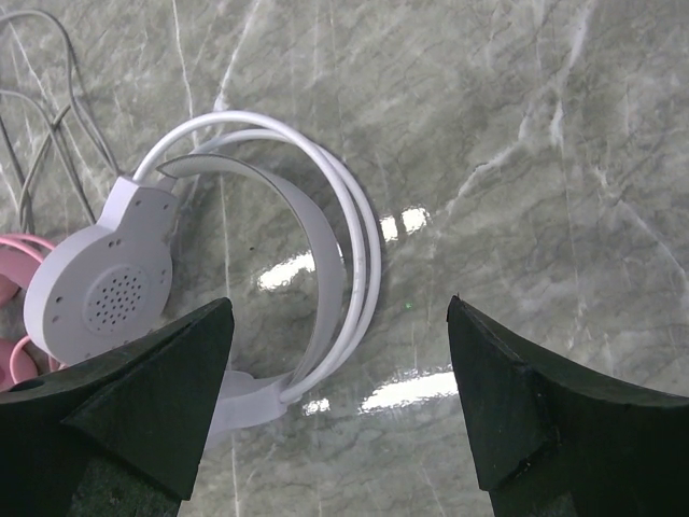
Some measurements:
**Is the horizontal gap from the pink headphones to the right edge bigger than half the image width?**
Yes

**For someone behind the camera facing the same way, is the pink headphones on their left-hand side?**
Yes

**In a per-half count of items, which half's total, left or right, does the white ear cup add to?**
Left

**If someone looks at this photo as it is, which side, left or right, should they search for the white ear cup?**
Left

